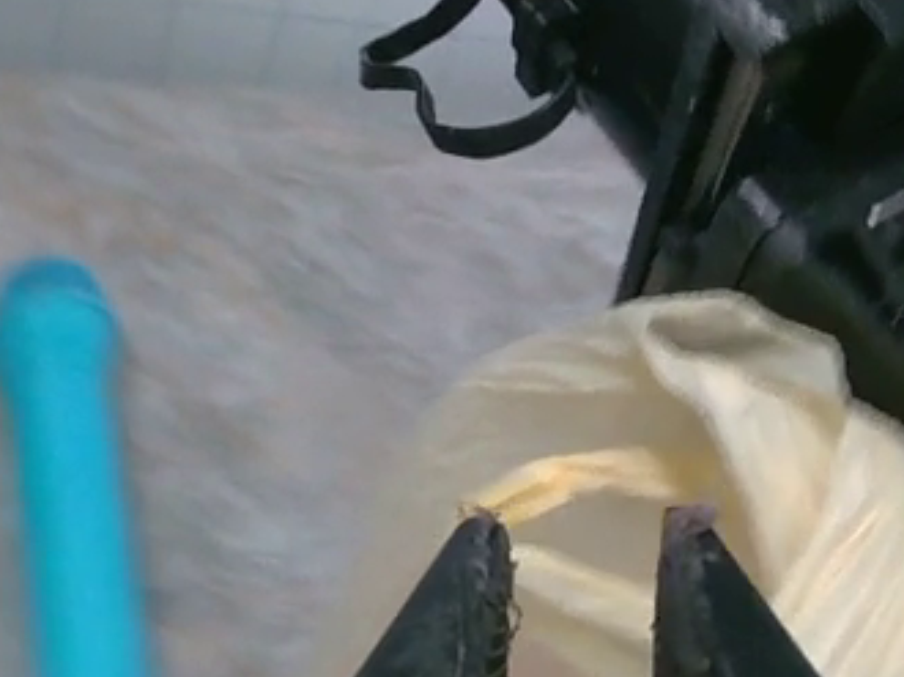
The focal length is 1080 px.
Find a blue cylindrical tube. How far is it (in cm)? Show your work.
Location: (69, 538)
Edge pixels: (22, 555), (131, 543)
Span in the image = √((131 − 22)² + (555 − 543)²) = 110 px
True span ≈ 3.2 cm
Depth = focal length × true span / span in the image = 1080 × 3.2 / 110 = 31.4 cm
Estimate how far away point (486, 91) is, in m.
0.832
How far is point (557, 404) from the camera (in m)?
0.173
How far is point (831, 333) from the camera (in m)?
0.166
